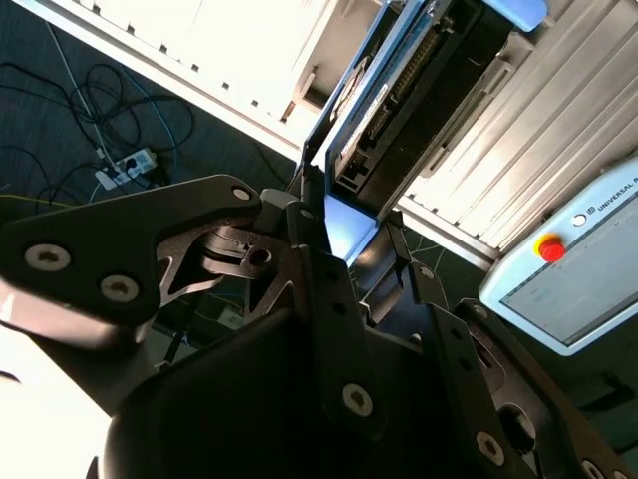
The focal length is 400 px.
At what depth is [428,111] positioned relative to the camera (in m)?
0.13

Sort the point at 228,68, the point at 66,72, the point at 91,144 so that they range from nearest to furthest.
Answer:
the point at 228,68
the point at 66,72
the point at 91,144

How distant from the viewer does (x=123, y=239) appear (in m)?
0.08

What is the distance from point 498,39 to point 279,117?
39.5 cm

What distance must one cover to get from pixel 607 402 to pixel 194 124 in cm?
224.2

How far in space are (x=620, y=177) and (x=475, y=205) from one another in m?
0.17

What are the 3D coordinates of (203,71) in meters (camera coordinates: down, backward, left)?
(-0.197, -0.465, 0.135)

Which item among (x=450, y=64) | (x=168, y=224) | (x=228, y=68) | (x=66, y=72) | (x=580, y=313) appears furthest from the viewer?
(x=66, y=72)

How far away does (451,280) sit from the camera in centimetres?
166.7

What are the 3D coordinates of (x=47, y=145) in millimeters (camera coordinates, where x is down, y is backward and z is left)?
(-326, -1376, 953)

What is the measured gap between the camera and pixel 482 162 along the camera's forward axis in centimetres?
50.7

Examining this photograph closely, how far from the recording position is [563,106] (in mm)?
469

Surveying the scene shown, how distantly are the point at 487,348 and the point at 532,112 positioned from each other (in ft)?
1.50

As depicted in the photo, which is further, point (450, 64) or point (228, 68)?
point (228, 68)

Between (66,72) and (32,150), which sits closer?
(66,72)

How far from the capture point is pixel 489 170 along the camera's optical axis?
51.3cm

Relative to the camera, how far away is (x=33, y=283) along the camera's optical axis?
61 millimetres

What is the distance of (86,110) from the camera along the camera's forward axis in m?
1.31

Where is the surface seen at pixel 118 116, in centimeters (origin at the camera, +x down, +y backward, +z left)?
(-40.8, -131.8, 67.1)

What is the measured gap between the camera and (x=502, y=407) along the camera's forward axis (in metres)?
0.10

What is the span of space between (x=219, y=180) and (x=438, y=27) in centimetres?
8.0

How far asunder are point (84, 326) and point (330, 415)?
41 millimetres

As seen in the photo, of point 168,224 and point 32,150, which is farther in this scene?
point 32,150
